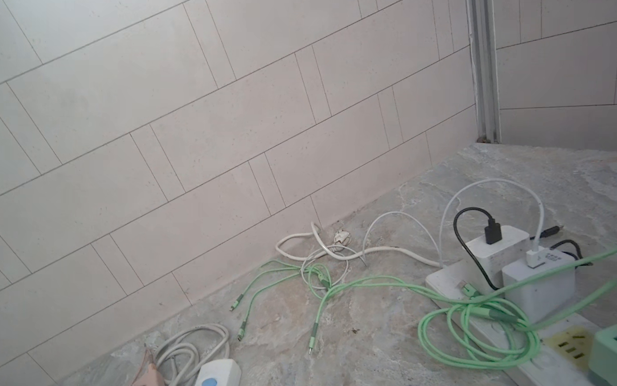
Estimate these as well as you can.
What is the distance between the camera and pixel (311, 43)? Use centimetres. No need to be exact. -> Pixel (311, 43) sits about 60 centimetres away.
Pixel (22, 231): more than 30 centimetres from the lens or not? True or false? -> true
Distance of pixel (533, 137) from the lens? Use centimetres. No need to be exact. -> 70 centimetres or so.
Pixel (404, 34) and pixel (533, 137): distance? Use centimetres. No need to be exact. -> I get 34 centimetres.
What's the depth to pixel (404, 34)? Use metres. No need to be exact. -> It's roughly 0.67 metres from the lens.
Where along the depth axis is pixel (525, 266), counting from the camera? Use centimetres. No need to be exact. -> Somewhere near 31 centimetres.
